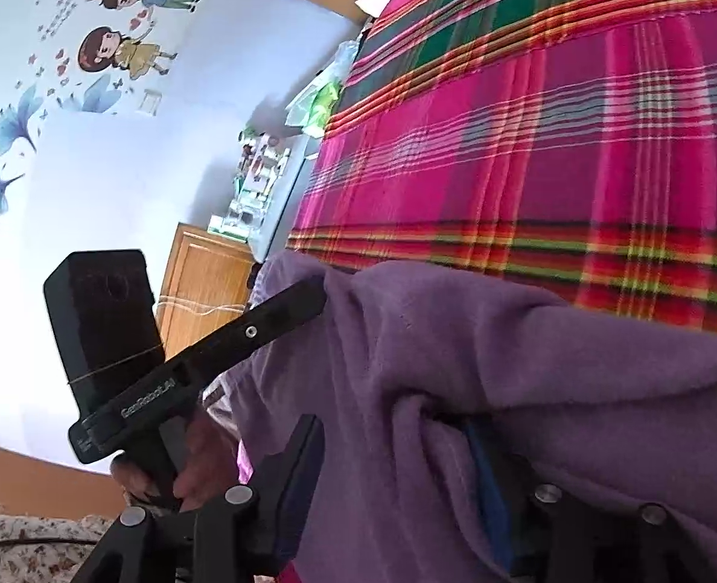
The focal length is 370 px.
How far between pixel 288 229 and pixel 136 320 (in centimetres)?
91.6

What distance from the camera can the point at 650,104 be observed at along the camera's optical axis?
0.083 metres

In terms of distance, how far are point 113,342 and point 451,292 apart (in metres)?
0.177

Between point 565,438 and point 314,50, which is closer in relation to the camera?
point 565,438

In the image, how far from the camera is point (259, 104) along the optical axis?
1.334 metres

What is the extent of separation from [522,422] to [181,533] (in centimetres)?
9.7

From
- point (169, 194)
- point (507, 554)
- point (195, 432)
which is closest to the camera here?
point (507, 554)

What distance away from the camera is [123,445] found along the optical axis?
0.146 m

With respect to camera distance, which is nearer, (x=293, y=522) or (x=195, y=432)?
(x=293, y=522)

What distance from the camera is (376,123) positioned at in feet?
0.878

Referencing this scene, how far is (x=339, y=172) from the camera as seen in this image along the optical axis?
304mm

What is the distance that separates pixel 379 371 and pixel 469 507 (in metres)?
0.055

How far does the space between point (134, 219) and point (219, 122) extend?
0.510m

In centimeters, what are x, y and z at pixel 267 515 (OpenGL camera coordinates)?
(-2.2, -5.0, -7.1)

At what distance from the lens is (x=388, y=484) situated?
116 millimetres

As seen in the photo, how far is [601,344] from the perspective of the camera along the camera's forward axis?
0.254ft

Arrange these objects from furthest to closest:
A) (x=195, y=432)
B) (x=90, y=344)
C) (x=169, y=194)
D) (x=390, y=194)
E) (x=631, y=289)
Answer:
(x=169, y=194)
(x=390, y=194)
(x=195, y=432)
(x=90, y=344)
(x=631, y=289)

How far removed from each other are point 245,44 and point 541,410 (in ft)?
5.294

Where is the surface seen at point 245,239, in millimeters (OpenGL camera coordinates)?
(-410, 192, -1297)

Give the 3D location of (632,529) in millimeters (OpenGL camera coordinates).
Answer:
(59, -51, -51)

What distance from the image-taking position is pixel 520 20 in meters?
0.147

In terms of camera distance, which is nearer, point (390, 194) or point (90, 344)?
point (90, 344)

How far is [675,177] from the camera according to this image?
74 millimetres
